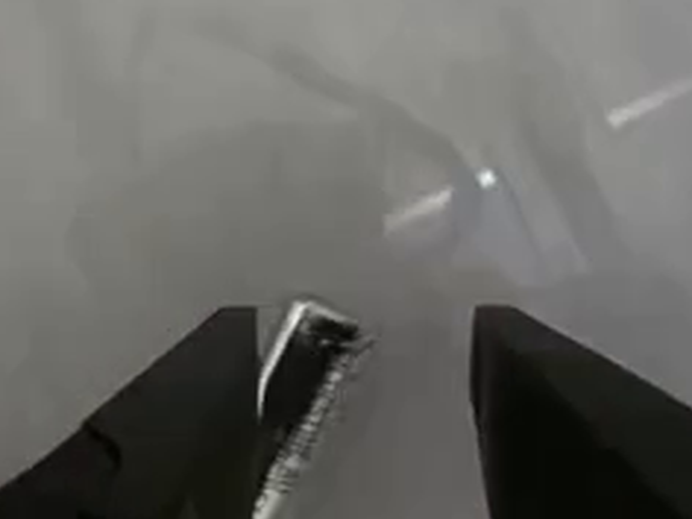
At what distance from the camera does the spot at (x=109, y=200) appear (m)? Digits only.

0.120

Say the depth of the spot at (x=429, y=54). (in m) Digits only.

0.122

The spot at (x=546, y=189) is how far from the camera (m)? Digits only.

0.124

